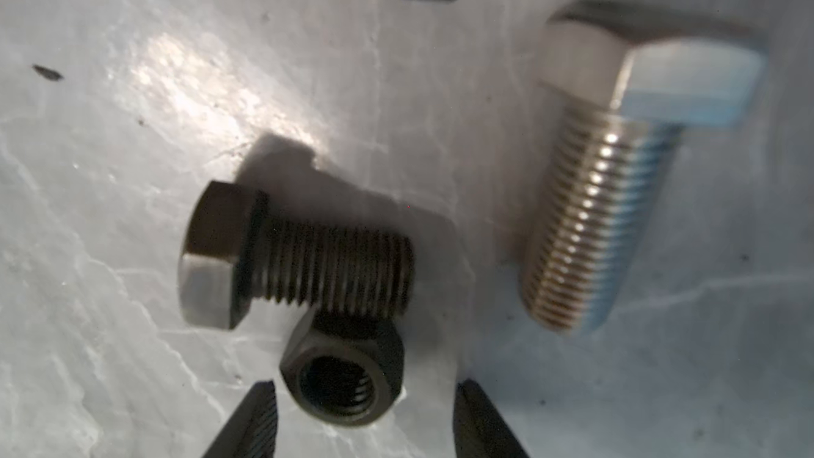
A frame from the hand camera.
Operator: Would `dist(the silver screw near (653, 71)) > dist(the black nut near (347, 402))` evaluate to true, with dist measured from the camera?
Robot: no
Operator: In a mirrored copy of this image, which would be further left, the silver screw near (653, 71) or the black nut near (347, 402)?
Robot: the silver screw
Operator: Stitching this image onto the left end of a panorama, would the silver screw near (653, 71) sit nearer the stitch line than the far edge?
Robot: yes
